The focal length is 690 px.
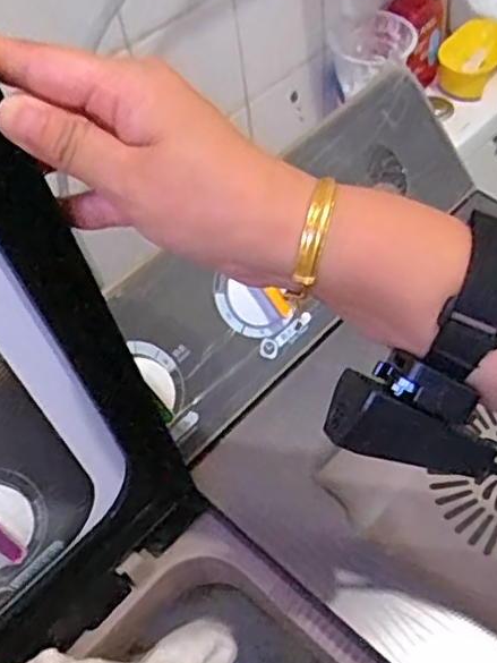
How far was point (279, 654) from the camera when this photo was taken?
72.7 centimetres

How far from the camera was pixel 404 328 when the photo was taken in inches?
10.87

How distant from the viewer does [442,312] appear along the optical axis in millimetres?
268

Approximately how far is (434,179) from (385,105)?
82 mm

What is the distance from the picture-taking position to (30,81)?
0.264 metres

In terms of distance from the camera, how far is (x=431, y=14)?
107.8cm

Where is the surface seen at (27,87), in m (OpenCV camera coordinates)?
(-0.080, -0.089, 0.266)

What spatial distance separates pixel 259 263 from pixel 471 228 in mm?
87

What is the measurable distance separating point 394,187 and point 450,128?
1.891ft

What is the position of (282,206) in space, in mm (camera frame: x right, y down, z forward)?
(13, -47, 266)

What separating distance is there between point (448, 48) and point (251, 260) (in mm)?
988

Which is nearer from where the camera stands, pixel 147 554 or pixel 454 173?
pixel 147 554

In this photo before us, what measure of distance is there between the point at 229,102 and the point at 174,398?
1.857 feet

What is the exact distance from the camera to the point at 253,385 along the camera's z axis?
0.556 m

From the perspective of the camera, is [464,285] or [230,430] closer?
[464,285]

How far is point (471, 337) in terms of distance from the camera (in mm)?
269

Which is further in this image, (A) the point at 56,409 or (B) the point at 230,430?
(B) the point at 230,430

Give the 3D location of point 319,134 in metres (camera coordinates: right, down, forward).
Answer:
(0.063, -0.170, 0.603)

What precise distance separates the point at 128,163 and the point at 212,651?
0.363 meters

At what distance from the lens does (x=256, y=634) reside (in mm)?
739

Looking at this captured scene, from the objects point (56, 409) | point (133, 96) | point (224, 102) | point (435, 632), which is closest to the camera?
point (133, 96)

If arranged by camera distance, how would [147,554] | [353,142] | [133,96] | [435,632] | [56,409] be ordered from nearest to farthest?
[133,96], [56,409], [435,632], [147,554], [353,142]

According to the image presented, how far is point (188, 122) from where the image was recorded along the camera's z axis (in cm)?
26.1
